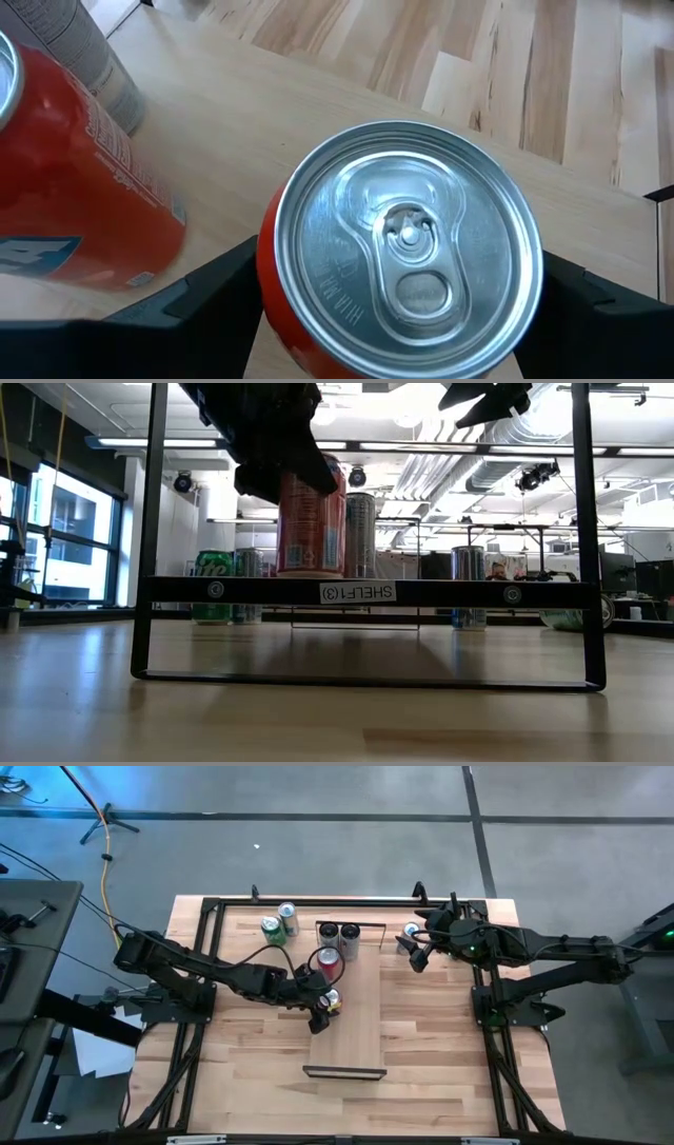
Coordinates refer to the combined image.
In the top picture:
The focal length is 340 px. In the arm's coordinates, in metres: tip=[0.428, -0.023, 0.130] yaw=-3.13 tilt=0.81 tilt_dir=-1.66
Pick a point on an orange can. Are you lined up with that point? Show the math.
Orange can: at (399, 253)
Going straight down, the gripper lands at: (370, 252)
Offset right in the picture ≈ 0.000 m
Offset up in the picture ≈ -0.010 m
Picture right, in the arm's axes = (cos(yaw), sin(yaw)) = (cos(-3.13), sin(-3.13)) = (-1.000, -0.012)
Picture up, in the arm's axes = (-sin(yaw), cos(yaw)) = (0.012, -1.000)
Move = offset right × picture right + offset up × picture up = 0.000 × (-1.000, -0.012) + (-0.010) × (0.012, -1.000) = (0.000, 0.010) m
Goal = tip + move = (0.428, -0.023) + (0.000, 0.010) = (0.428, -0.013) m
Distance to move = √(0.000² + 0.010²) = 0.010 m
Lined up (within 0.02 m)? 0.010 < 0.02, so yes
